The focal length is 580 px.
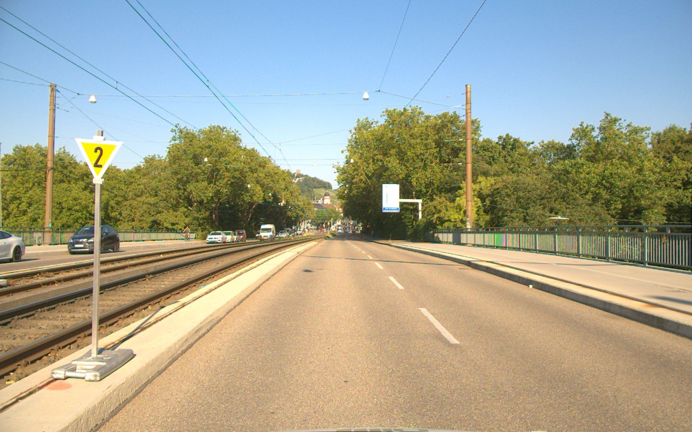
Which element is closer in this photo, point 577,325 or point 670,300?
point 577,325

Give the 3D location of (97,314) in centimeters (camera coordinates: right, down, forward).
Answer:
(-389, 149, 889)

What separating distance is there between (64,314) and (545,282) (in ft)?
32.8

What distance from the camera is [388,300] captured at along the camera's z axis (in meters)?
10.9

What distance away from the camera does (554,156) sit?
190ft

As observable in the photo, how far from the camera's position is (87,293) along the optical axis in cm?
1080

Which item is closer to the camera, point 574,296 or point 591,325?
point 591,325

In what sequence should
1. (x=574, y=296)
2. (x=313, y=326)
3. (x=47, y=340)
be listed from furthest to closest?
(x=574, y=296) → (x=313, y=326) → (x=47, y=340)

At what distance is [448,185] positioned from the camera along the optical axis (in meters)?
69.9

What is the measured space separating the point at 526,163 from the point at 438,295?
168 feet

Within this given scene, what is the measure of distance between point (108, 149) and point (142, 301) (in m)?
4.90

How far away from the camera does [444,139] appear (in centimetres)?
6616

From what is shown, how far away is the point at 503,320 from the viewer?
8.93 meters

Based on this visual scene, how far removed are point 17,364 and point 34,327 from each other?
255 centimetres

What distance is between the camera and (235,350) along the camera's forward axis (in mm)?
6699

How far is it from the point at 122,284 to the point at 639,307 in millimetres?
10001

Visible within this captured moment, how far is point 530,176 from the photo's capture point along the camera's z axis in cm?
5313

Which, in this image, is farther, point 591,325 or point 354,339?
point 591,325

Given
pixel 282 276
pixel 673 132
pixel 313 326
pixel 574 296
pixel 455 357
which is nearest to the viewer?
pixel 455 357

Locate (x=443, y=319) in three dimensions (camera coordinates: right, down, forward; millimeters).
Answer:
(1401, 1562, 8925)

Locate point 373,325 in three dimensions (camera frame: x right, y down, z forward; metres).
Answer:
(0.31, 1.53, 8.24)

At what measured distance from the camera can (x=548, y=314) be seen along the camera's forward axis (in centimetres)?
962

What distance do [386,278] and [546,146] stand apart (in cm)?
4881
